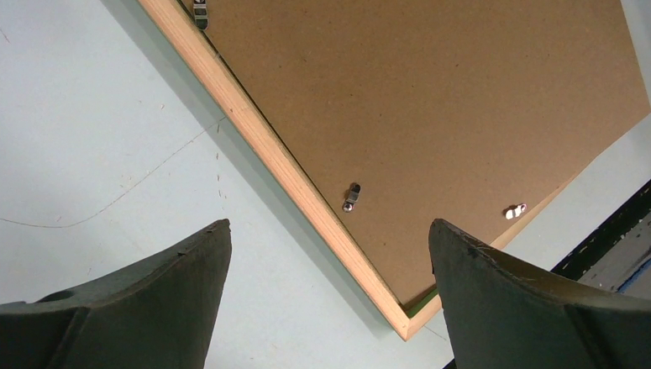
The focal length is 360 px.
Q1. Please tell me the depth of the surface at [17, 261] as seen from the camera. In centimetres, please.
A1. 22.9 centimetres

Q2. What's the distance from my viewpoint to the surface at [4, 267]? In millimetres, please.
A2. 227 millimetres

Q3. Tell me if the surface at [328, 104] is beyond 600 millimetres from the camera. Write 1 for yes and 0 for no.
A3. 0

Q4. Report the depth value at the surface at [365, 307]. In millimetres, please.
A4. 315 millimetres

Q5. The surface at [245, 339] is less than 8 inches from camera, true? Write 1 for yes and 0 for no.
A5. 0

